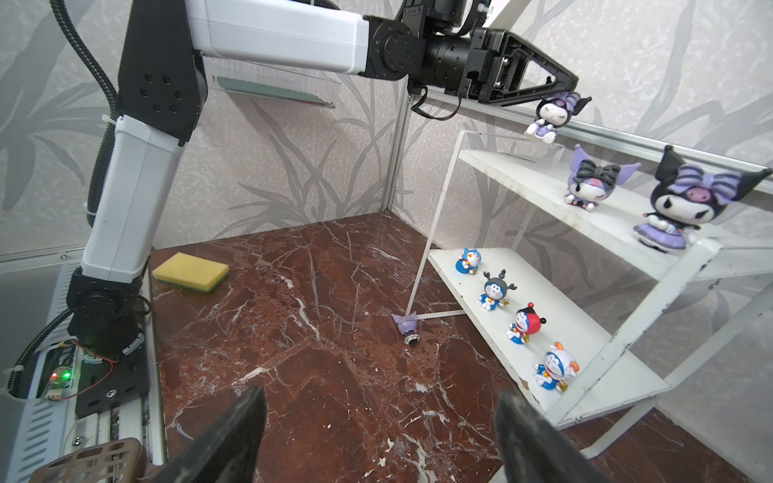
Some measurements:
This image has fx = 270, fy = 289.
Question: how big is the sponge at (186, 270) lengthwise
(in centimeters)
Answer: Roughly 12.7 centimetres at its longest.

Question: closer to camera: the sponge at (186, 270) or the purple-eared toy at (693, 195)?
Answer: Looks like the purple-eared toy.

Question: Distance between the sponge at (186, 270) and the purple-eared toy at (693, 195) please
(in centimeters)
Answer: My estimate is 70.9 centimetres.

